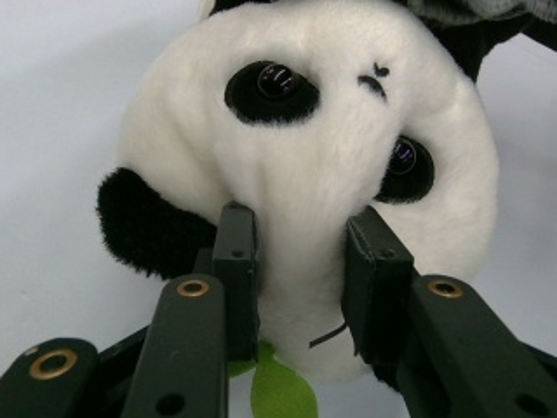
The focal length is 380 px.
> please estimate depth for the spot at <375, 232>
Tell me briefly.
The depth is 8.8 cm.
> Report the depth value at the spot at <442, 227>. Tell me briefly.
I'd estimate 11.8 cm.
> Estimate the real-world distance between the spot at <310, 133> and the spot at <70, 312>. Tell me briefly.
Around 12.0 cm.
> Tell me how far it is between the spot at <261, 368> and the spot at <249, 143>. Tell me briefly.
About 9.3 cm.
